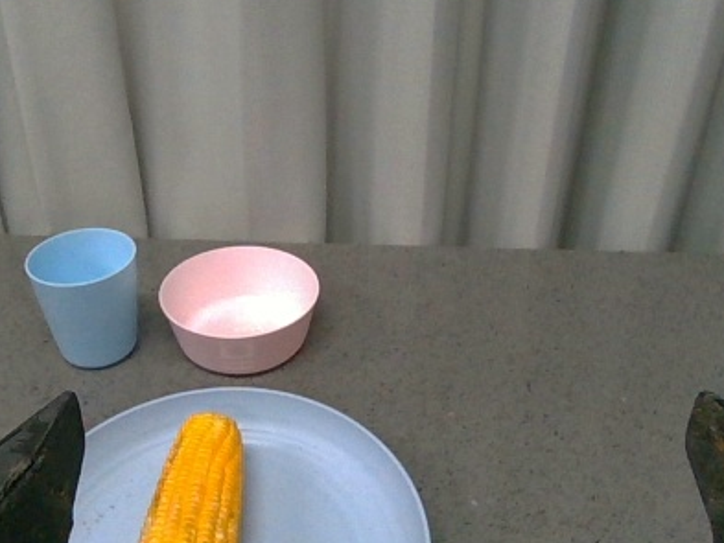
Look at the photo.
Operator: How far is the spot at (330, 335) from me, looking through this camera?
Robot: Approx. 0.572m
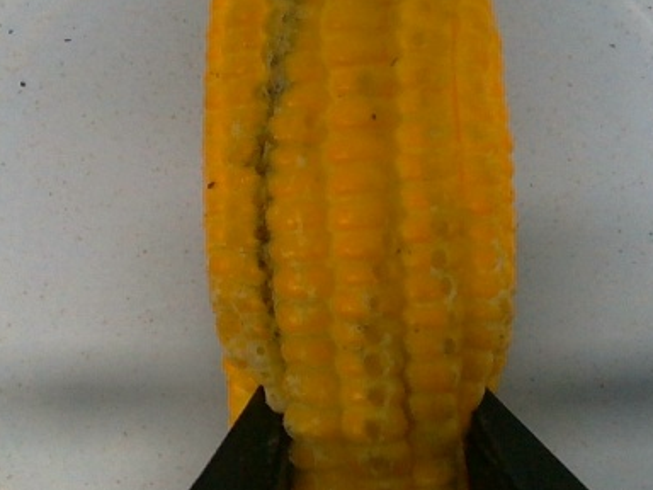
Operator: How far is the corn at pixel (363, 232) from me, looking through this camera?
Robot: Approx. 0.079m
